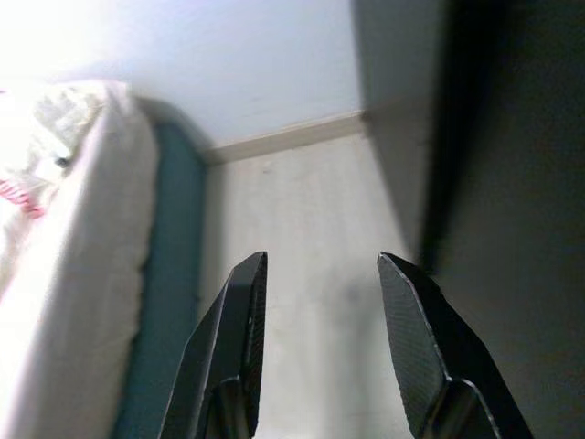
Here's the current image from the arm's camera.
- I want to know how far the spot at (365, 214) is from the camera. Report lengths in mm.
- roughly 910 millimetres
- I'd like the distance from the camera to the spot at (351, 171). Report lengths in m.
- roughly 0.984 metres
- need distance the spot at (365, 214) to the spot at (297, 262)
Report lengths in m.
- roughly 0.201 metres
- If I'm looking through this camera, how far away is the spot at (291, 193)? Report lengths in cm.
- roughly 99.3 centimetres
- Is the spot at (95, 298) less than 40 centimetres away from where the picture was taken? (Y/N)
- N
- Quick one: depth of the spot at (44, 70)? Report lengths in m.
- roughly 0.822 metres
